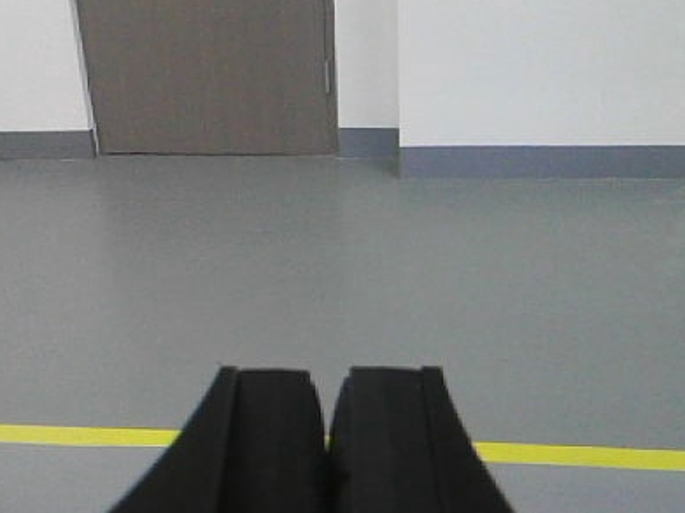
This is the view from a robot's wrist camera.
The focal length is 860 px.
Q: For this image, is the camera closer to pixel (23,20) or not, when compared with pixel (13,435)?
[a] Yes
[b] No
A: [b]
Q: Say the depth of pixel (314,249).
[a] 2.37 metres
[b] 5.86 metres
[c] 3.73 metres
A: [a]
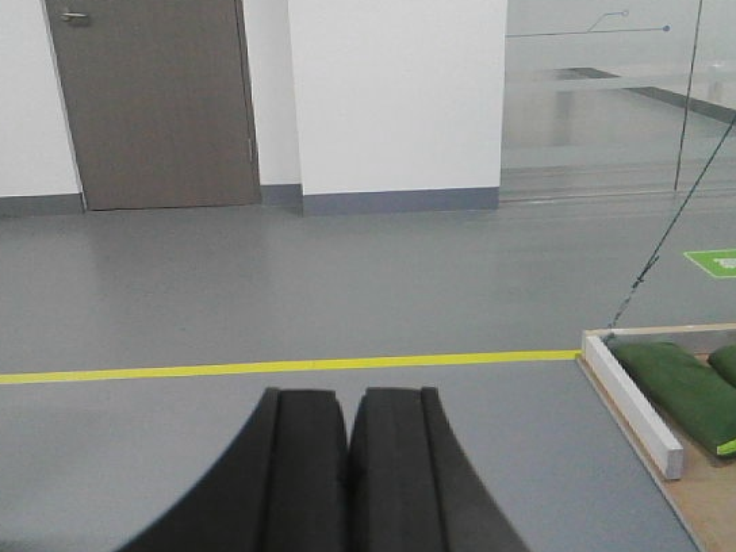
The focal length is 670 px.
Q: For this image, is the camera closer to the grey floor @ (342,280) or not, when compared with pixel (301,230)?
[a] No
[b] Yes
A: [b]
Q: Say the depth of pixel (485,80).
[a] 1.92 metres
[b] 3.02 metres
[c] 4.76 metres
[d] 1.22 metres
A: [b]
